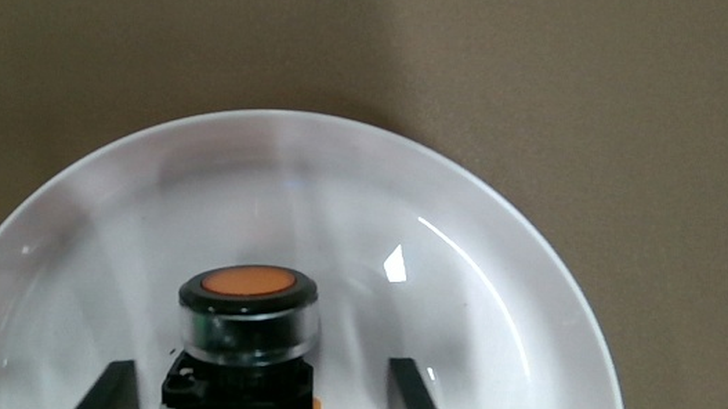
Looking at the gripper, is the pale plate @ [434, 274] off to its left or its right?
Right.
Up or down from the gripper's aim in the wrist cam: how far to the pale plate @ [434, 274], in centimeters?
3.6 centimetres up.
